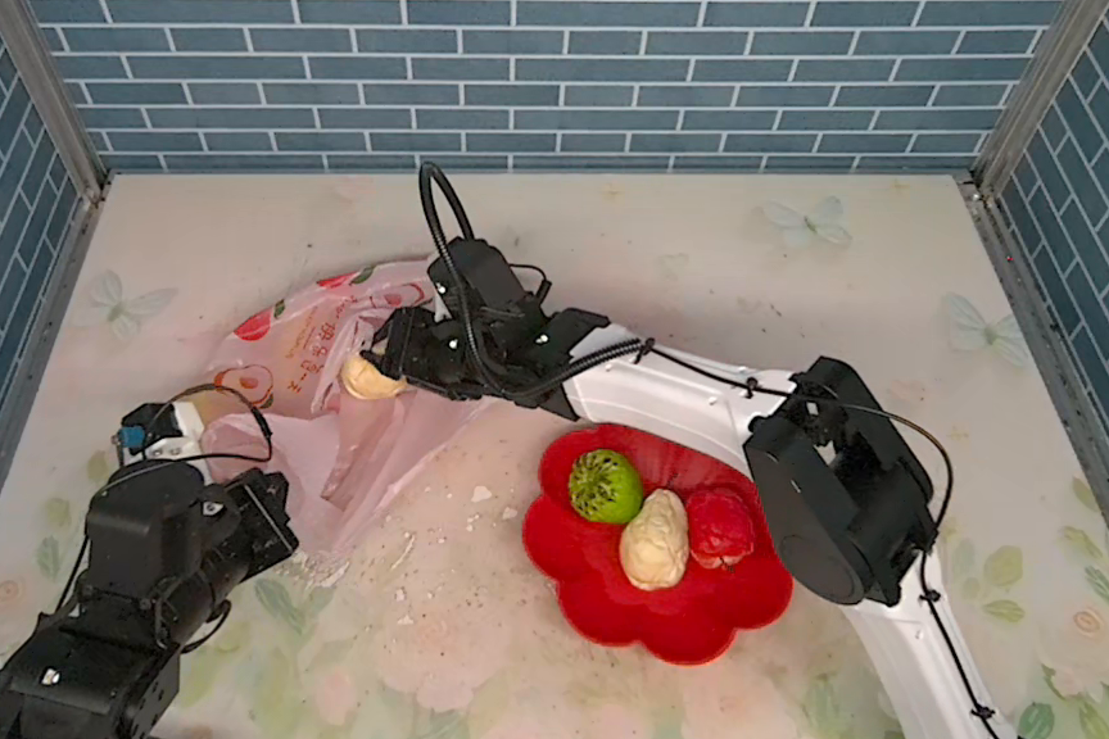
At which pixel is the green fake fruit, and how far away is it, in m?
(606, 488), 0.878 m
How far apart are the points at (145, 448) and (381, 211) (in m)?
0.594
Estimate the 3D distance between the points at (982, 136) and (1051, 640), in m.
0.649
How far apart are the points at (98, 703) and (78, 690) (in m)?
0.014
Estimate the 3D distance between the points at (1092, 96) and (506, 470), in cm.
78.6
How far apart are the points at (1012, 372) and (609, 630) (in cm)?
56.9
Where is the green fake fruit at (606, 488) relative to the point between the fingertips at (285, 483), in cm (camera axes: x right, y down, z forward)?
27.5, 2.8, 9.9
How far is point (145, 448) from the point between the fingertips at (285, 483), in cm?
14.5
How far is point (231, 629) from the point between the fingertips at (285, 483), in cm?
19.3
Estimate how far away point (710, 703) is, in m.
0.822
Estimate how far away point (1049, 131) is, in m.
1.166
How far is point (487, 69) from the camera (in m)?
1.143
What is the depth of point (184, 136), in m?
1.227
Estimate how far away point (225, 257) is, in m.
1.153
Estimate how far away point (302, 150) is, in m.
1.244
